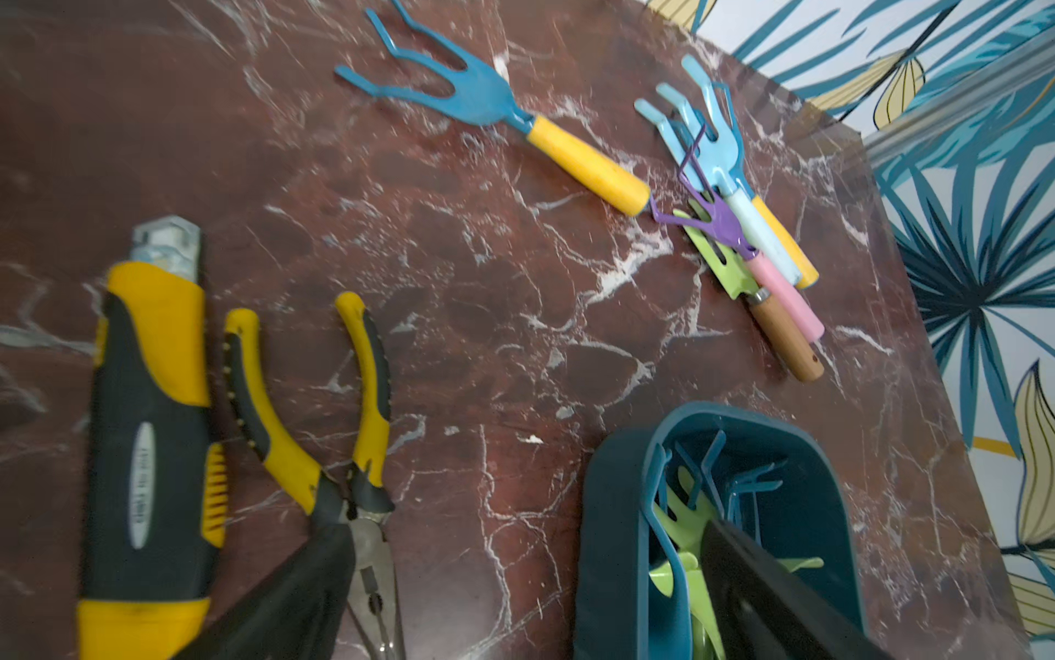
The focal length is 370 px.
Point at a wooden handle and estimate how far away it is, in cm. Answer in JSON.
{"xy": [793, 349], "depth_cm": 32.7}
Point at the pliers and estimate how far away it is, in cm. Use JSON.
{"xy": [298, 473], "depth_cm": 15.0}
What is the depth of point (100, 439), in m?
0.125
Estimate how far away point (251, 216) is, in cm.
17.8
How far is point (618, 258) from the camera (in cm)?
28.4
